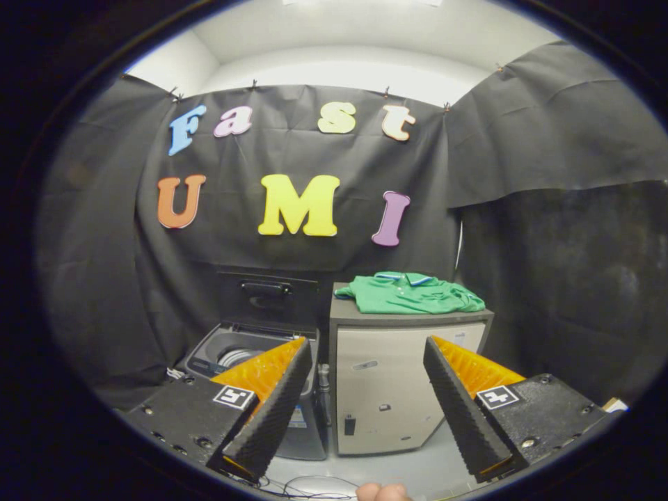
The distance from the camera to the grey box-shaped cabinet at 393,390 is 44.5 cm.
Seen from the camera, point 465,282 lies at a depth of 92.6 cm.
Taking depth into account, the grey box-shaped cabinet at 393,390 and the folded green polo shirt at 408,293 are 30.4 cm apart.
The folded green polo shirt at 408,293 lies at roughly 55.6 cm from the camera.
The depth of point 240,304 is 72.1 cm.
Of point 517,309 and point 444,122, the one in front from the camera's view is point 517,309.
The range from the camera to point 560,280 is 40.8 cm.
In this image, the depth of point 394,218 is roughly 103.6 cm.
